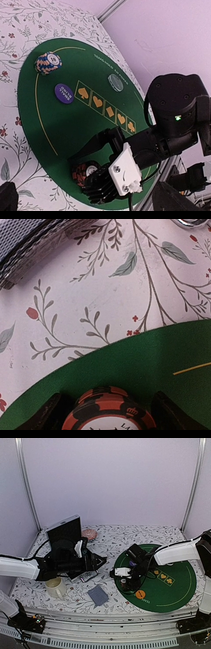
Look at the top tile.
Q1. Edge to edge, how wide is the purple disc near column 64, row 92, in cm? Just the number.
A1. 4.8

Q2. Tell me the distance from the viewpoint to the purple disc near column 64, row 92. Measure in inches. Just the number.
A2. 13.5

